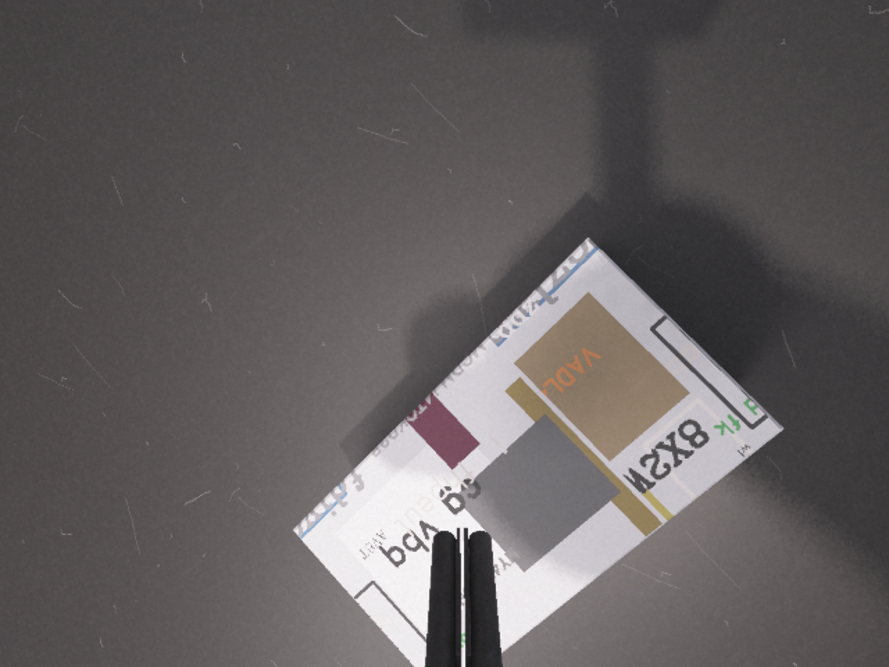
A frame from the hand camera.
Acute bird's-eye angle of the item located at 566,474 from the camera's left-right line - 46°
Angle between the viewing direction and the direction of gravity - 15°
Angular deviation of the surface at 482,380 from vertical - 90°
